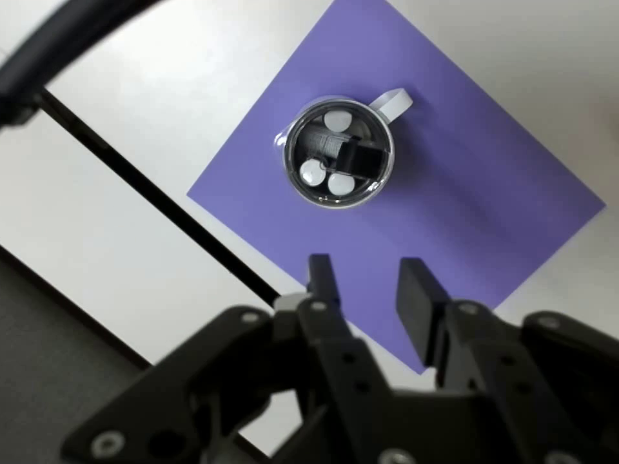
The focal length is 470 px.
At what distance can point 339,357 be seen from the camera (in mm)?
98

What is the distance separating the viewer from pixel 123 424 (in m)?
0.082

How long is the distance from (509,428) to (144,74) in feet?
1.469

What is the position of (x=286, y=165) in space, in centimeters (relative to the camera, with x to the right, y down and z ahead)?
(-1.8, -5.2, 37.2)

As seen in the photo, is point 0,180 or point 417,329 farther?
point 0,180

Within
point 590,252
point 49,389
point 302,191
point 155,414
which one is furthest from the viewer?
point 590,252

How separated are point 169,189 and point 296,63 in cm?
17.8

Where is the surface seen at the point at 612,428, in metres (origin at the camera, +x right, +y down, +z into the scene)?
(0.069, 0.045, 0.112)

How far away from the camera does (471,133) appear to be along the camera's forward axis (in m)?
0.456

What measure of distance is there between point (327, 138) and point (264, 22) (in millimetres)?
140

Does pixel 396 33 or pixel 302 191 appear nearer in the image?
pixel 302 191

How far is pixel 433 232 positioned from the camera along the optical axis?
19.23 inches

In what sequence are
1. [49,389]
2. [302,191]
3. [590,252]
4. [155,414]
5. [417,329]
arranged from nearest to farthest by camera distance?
1. [155,414]
2. [417,329]
3. [302,191]
4. [49,389]
5. [590,252]

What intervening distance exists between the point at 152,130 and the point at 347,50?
0.202 meters

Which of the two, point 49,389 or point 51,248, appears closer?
point 49,389

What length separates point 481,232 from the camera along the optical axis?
1.600 feet

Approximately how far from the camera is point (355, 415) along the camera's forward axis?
3.14 inches

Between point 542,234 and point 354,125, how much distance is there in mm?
244

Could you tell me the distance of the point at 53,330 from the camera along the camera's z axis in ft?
1.662

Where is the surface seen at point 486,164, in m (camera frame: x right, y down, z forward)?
(0.169, -0.065, 0.465)

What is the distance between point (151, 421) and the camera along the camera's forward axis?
0.084 metres

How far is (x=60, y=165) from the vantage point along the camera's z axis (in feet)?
1.549

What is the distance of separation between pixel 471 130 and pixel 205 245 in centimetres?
29.0
